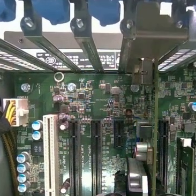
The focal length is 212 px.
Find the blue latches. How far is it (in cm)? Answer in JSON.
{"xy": [51, 0], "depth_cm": 7.2}
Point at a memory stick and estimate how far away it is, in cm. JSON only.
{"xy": [185, 166], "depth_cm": 18.6}
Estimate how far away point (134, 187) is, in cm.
12.1
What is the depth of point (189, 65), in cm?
19.0
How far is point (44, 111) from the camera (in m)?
0.194
